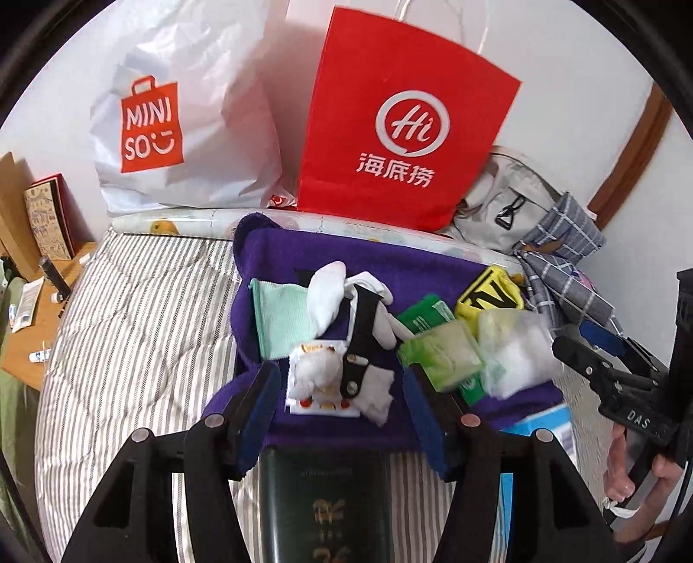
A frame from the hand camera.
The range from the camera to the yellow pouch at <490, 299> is 28.8 cm.
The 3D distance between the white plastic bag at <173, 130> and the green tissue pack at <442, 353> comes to 33.2 cm.
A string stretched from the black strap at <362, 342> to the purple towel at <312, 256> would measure 11.3 cm.
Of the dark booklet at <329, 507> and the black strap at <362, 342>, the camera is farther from the black strap.
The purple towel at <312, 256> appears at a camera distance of 27.8 cm.
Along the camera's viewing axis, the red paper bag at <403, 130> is 24.9 cm out.
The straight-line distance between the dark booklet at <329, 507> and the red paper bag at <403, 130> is 34.5 cm.
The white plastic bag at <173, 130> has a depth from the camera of 17.4 cm.
